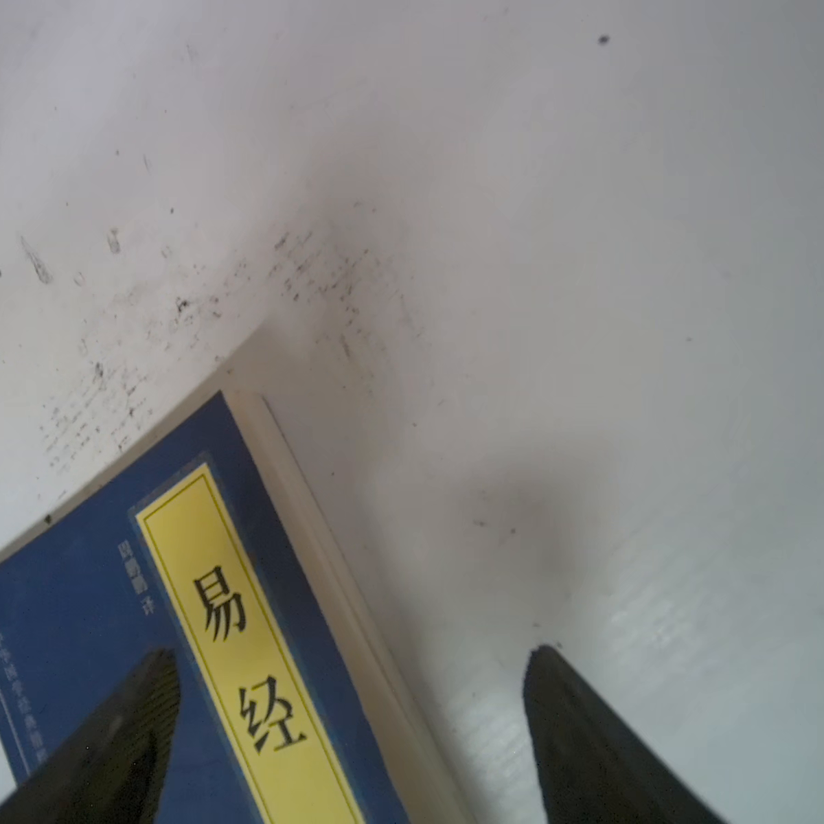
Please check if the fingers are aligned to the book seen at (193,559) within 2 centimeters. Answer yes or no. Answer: no
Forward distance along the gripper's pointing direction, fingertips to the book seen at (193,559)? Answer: The book seen at (193,559): 3.4 centimeters.
